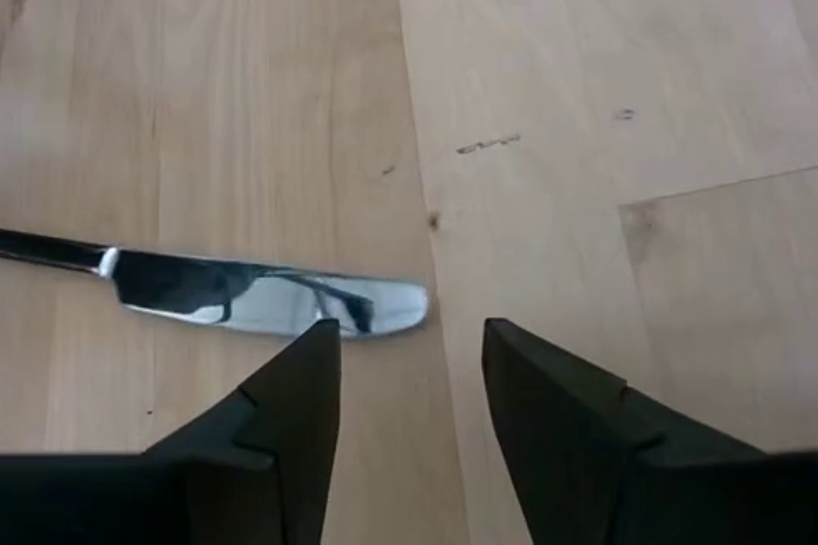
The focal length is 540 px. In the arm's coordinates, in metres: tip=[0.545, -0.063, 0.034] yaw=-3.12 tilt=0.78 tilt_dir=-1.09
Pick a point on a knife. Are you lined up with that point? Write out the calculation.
Knife: at (250, 296)
Spot straight below the gripper: (458, 356)
Gap right in the image ≈ -0.063 m
Gap up in the image ≈ 0.020 m
Image right, in the arm's axes = (cos(yaw), sin(yaw)) = (cos(-3.12), sin(-3.12)) = (-1.000, -0.022)
Image up, in the arm's axes = (-sin(yaw), cos(yaw)) = (0.022, -1.000)
Move = gap right × image right + gap up × image up = -0.063 × (-1.000, -0.022) + 0.020 × (0.022, -1.000) = (0.063, -0.019) m
Goal = tip + move = (0.545, -0.063) + (0.063, -0.019) = (0.608, -0.082) m
Length of the move = √(0.063² + (-0.019)²) = 0.066 m
Lined up (within 0.02 m)? 0.066 ≥ 0.02, so no
